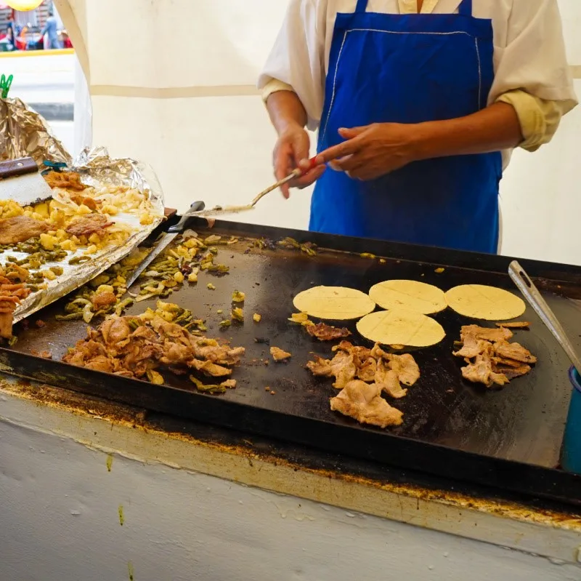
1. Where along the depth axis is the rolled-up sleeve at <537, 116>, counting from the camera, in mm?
1518 mm.
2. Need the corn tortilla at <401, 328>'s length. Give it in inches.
5.4 in.
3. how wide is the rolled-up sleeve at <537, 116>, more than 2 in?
Yes.
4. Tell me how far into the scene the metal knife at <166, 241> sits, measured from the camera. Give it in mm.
1625 mm.
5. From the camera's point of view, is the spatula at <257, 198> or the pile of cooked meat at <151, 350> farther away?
The spatula.
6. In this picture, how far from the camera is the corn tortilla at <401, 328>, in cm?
134.4 cm.
